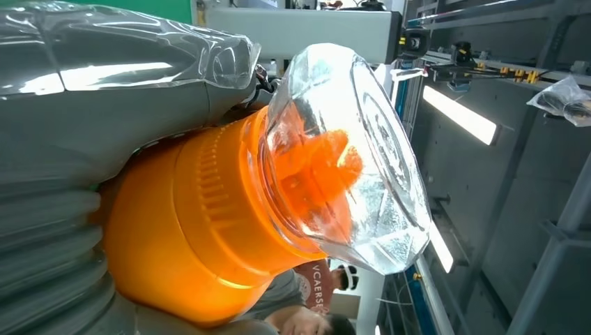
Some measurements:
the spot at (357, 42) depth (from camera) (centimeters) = 107.8
